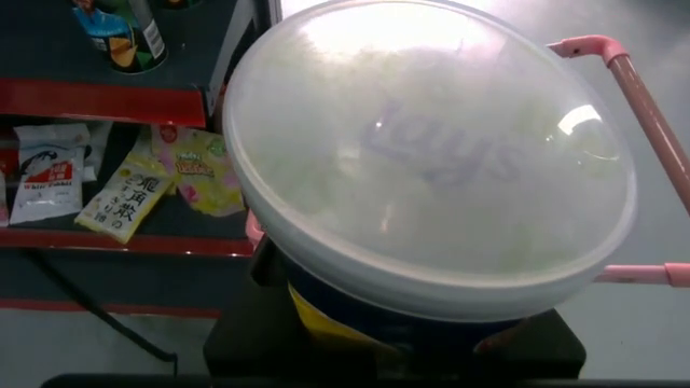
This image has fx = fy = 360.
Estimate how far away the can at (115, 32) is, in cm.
36.0
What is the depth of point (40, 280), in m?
1.070
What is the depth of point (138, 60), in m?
0.389
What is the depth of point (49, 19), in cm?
44.7
